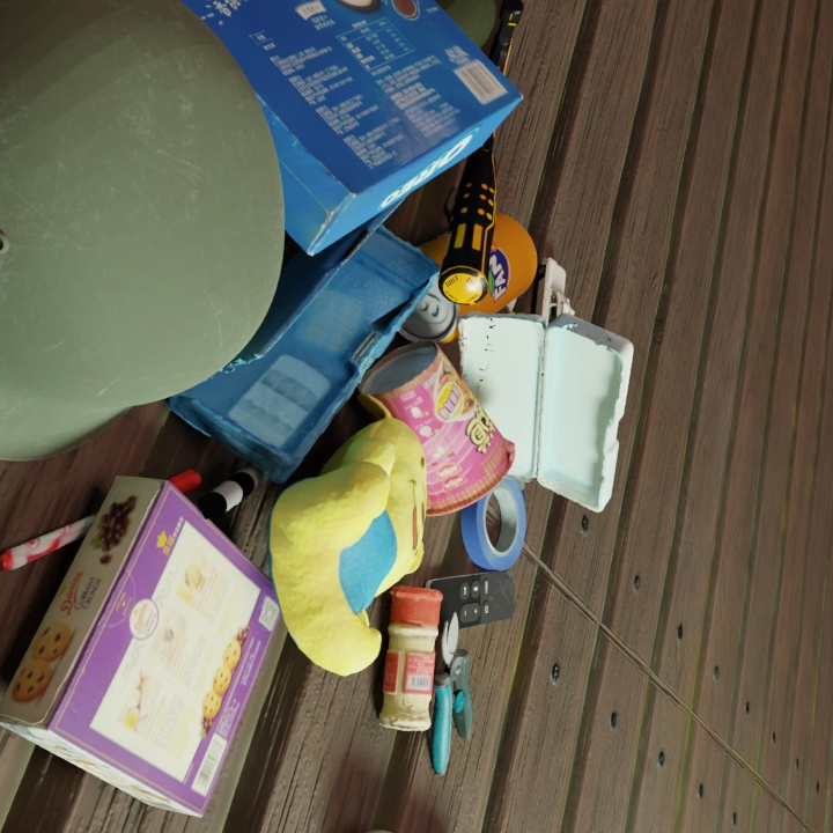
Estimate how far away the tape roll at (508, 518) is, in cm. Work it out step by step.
Edge pixels: (506, 477), (506, 570)
Actual span across the view ≈ 8.5 cm
Span in the image = 570 - 477 = 93 px
Focal length ≈ 1060 px
Depth = focal length * actual span / span in the image = 1060 * 8.5 / 93 = 96.9 cm
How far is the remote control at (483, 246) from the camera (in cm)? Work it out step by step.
Edge pixels: (484, 179), (472, 309)
Actual span across the view ≈ 12.0 cm
Span in the image = sqrt((484 - 472)^2 + (309 - 179)^2) = 131 px
Depth = focal length * actual span / span in the image = 1060 * 12.0 / 131 = 97.1 cm
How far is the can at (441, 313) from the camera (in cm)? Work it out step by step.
Edge pixels: (399, 333), (537, 252)
Actual span across the view ≈ 13.1 cm
Span in the image = sqrt((537 - 399)^2 + (333 - 252)^2) = 160 px
Depth = focal length * actual span / span in the image = 1060 * 13.1 / 160 = 86.8 cm
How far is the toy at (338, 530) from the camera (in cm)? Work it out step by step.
Edge pixels: (406, 423), (303, 654)
Actual span across the view ≈ 16.9 cm
Span in the image = sqrt((406 - 303)^2 + (654 - 423)^2) = 253 px
Depth = focal length * actual span / span in the image = 1060 * 16.9 / 253 = 70.8 cm
